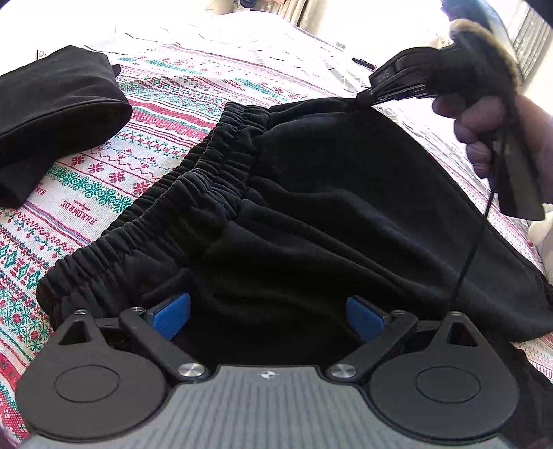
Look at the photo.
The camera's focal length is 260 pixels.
How far is the surface at x=144, y=298 from the surface at x=196, y=42? (Unit: centimeters) Answer in JSON. Answer: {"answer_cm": 64.5}
How far is the surface at x=405, y=254 from the surface at x=259, y=268? (Unit: centimeters) Answer in JSON. Answer: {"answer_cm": 10.0}
How far is the surface at x=304, y=87 from the surface at x=256, y=214? (Unit: centimeters) Answer in JSON. Answer: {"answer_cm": 40.2}
